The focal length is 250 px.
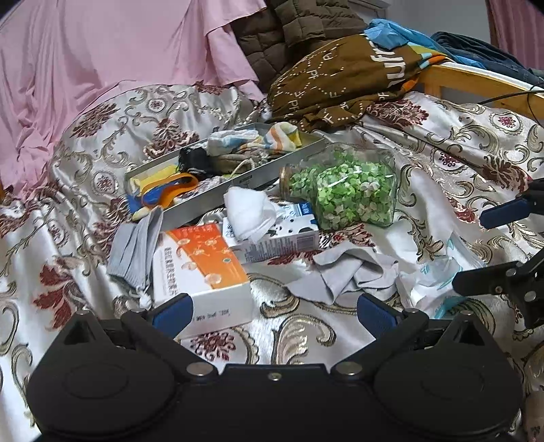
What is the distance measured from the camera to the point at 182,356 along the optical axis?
64 millimetres

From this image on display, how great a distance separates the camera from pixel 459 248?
0.19 metres

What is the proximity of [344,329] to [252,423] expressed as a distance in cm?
15.8

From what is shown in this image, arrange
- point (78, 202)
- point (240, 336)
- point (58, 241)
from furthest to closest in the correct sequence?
point (78, 202) → point (58, 241) → point (240, 336)

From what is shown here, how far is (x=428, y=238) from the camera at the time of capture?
246 mm

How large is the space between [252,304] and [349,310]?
82 mm

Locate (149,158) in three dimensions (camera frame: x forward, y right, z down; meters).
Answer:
(0.541, -0.304, -0.184)

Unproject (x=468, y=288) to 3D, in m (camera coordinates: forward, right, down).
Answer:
(0.131, 0.129, 0.036)

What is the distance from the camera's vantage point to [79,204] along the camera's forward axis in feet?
1.27

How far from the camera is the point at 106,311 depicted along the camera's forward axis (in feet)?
0.65

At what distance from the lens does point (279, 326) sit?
18.3 cm

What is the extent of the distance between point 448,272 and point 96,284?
34.7cm

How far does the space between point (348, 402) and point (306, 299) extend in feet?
0.55

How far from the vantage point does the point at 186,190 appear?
1.287 feet

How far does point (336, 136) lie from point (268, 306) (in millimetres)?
430

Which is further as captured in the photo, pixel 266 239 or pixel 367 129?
pixel 367 129

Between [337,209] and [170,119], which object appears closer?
[337,209]

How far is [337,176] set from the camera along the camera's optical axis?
319 millimetres

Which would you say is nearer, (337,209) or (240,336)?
(240,336)

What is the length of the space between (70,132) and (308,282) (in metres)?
0.79

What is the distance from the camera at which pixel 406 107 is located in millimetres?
437

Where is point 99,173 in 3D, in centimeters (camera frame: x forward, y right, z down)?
(45.6, -39.1, -13.6)

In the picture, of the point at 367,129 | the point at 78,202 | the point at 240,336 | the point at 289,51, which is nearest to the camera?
the point at 240,336
